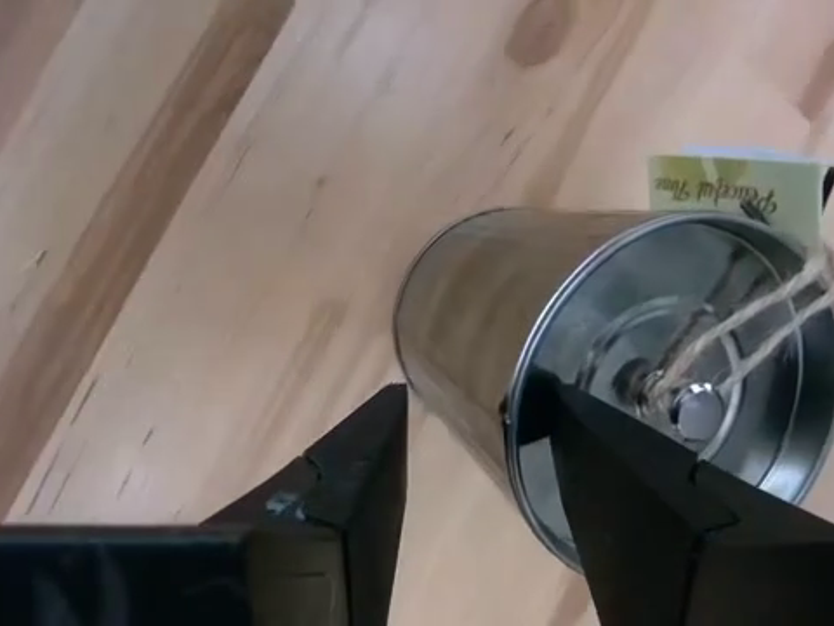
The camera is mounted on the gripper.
L/R of the paper tag at x=734, y=181 w.r.t. gripper ... right
L/R of the tin at x=629, y=367 w.r.t. gripper ... right
Up/down (gripper camera) from the tool axis to the paper tag at x=734, y=181 ... up
